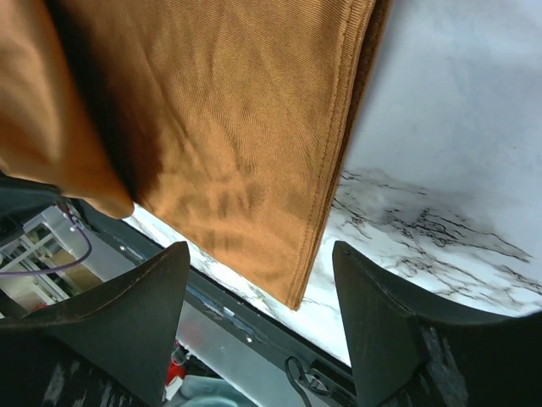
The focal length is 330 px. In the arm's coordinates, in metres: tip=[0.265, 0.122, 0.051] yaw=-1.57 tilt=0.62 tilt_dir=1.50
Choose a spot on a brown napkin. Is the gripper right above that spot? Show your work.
Brown napkin: at (223, 102)
Going straight down, the gripper lands at: (303, 200)
Error right in the image ≈ -0.046 m
Error up in the image ≈ 0.041 m
Image right, in the arm's axes = (cos(yaw), sin(yaw)) = (cos(-1.57), sin(-1.57)) = (0.001, -1.000)
Image up, in the arm's axes = (-sin(yaw), cos(yaw)) = (1.000, 0.001)
Move = error right * image right + error up * image up = -0.046 * (0.001, -1.000) + 0.041 * (1.000, 0.001) = (0.041, 0.046) m
Goal = tip + move = (0.265, 0.122) + (0.041, 0.046) = (0.306, 0.168) m
Distance to move = sqrt(0.041^2 + 0.046^2) = 0.062 m
Lined up (within 0.02 m)? 0.062 >= 0.02, so no
